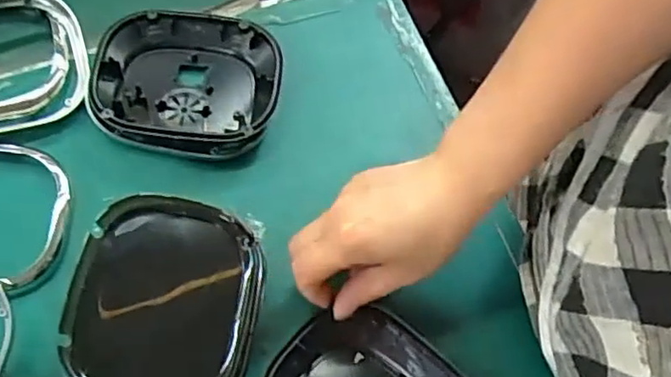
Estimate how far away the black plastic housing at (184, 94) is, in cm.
50.1
